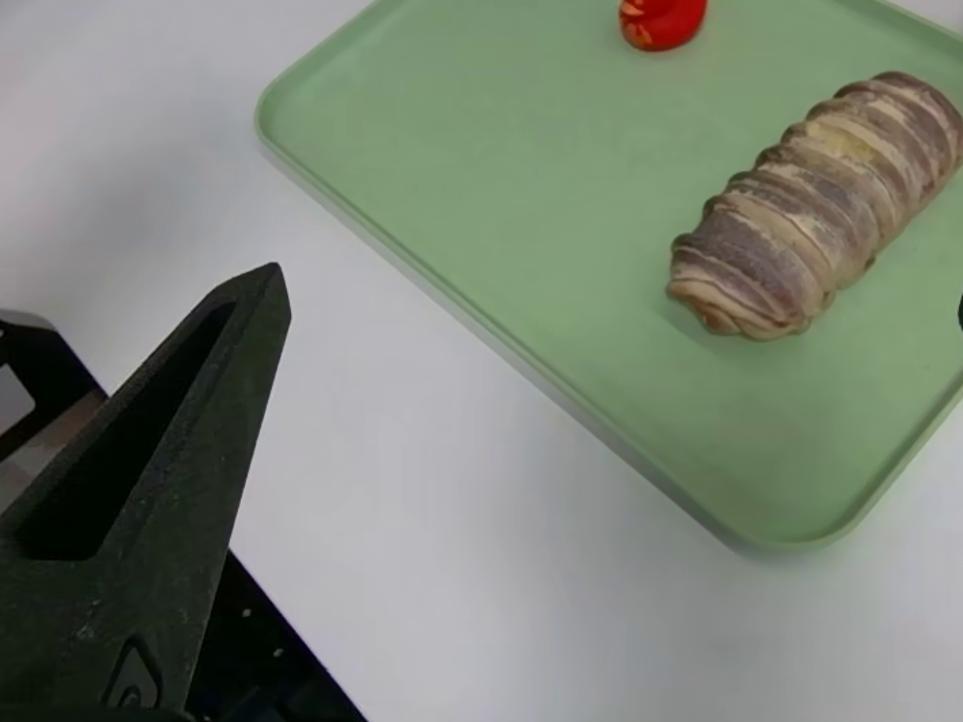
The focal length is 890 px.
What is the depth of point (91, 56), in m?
0.550
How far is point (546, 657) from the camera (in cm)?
33.5
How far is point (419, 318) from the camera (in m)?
0.417
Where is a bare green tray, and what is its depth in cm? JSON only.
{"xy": [517, 144], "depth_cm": 45.6}
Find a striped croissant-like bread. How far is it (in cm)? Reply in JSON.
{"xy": [807, 212], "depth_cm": 35.9}
